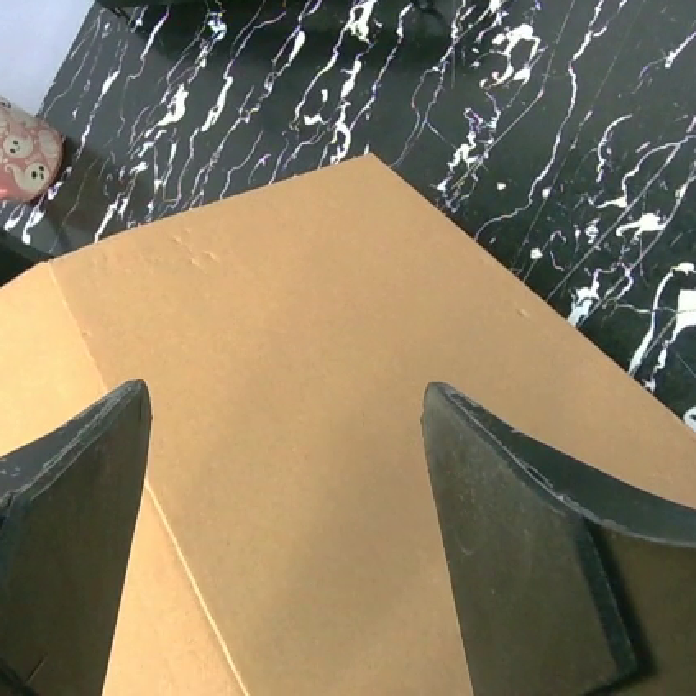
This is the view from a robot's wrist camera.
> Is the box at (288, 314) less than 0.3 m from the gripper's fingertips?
yes
